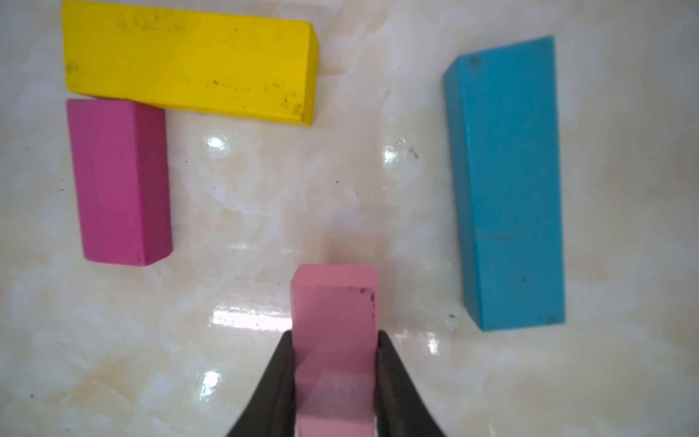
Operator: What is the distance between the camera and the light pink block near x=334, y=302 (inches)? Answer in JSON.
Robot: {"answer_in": 3.0}
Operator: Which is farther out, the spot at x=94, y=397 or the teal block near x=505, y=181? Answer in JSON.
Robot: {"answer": "spot at x=94, y=397"}
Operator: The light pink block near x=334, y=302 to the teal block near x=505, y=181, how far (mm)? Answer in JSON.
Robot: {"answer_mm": 69}
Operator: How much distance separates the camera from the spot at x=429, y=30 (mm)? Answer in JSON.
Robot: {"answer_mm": 93}
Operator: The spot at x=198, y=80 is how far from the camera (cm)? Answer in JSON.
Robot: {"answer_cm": 8.8}
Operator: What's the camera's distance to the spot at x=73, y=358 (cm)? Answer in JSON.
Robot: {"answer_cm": 12.7}
